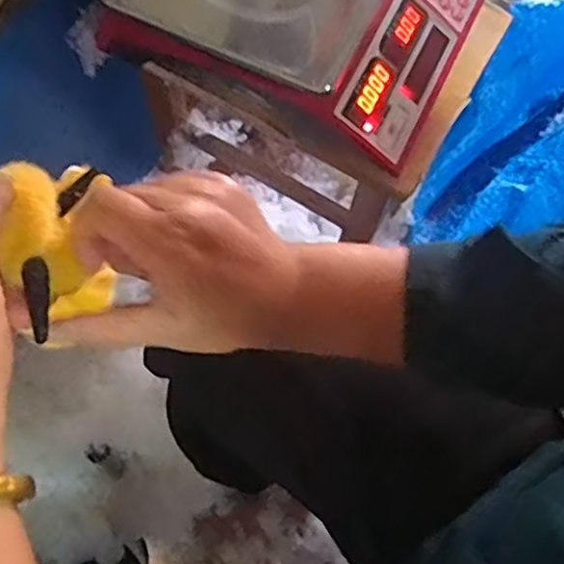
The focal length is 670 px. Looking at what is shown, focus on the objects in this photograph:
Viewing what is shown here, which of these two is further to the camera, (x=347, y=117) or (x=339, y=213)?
(x=339, y=213)

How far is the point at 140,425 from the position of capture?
2.524 ft

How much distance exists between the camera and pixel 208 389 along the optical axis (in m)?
0.487

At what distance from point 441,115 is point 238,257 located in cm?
43.1

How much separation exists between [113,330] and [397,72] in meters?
0.433

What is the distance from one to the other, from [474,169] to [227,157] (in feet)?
1.471

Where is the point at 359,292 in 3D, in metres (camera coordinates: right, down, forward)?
(0.039, 0.005, 0.339)

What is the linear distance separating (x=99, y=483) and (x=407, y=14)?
1.942 ft

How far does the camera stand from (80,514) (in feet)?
2.395

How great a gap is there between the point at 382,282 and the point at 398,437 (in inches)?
6.51

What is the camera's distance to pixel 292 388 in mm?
468

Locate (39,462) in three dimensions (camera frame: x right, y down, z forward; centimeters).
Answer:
(-26.2, 19.5, 71.0)

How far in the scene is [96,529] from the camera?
0.734m

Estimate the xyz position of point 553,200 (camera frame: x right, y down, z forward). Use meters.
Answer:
(0.401, -0.120, 1.006)

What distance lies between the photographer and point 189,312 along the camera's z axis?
12.27 inches

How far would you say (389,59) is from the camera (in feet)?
2.060

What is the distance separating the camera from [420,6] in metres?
0.647

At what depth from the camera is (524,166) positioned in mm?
1028

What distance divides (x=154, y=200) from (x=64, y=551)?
55.7cm
